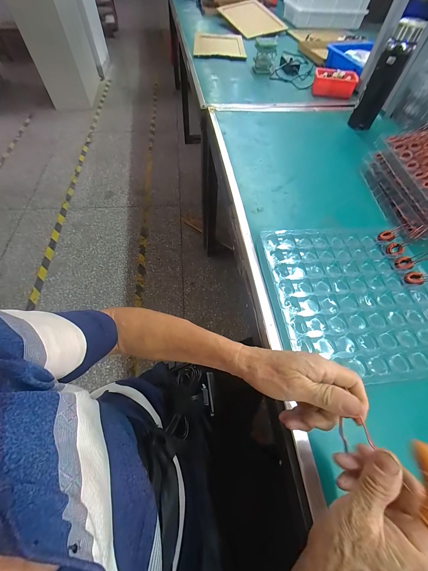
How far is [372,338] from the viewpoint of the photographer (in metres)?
0.35

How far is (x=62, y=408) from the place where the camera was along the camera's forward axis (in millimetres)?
205

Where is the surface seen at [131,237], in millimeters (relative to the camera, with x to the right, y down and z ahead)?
(-501, -292, 1370)

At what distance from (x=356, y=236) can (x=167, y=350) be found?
1.417 ft

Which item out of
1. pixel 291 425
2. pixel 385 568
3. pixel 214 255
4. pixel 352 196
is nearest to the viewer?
pixel 385 568

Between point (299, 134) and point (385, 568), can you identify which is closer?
point (385, 568)

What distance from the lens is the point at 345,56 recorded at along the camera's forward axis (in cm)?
92.0

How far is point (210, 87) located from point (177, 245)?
0.75 metres

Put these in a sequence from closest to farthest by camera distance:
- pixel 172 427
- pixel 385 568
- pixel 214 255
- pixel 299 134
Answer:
pixel 385 568
pixel 172 427
pixel 299 134
pixel 214 255

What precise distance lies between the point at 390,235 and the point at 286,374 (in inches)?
15.73

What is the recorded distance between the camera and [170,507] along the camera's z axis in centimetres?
28.5

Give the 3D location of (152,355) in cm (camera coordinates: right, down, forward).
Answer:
(-9.0, 10.2, 32.9)

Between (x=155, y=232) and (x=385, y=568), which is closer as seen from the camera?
(x=385, y=568)

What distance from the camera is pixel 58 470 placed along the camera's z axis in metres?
0.17

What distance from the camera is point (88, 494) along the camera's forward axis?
0.614 feet

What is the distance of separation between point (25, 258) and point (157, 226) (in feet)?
2.52

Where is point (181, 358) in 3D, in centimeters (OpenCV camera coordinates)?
(-4.5, 10.1, 31.2)

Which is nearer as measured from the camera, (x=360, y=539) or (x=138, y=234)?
(x=360, y=539)

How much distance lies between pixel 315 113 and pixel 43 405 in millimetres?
1051

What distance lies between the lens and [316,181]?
0.57 meters

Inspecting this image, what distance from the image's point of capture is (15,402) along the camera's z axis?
0.561 feet

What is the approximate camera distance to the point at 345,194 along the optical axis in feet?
1.83

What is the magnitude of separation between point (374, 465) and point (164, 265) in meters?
1.20
